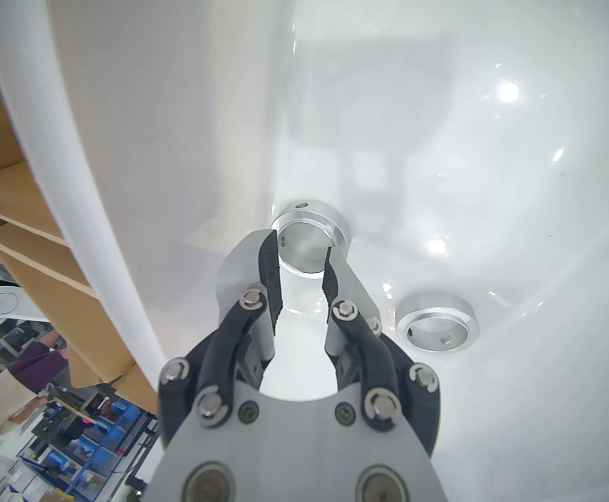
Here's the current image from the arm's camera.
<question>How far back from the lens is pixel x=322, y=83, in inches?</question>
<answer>4.0 in</answer>
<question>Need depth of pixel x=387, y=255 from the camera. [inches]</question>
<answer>5.5 in</answer>
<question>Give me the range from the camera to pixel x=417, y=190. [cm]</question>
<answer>11.5 cm</answer>
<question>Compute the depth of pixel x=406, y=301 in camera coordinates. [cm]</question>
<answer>15.3 cm</answer>
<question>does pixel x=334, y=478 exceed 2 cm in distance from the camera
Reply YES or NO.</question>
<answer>YES</answer>
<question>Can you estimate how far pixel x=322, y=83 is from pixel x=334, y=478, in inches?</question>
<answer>5.4 in</answer>
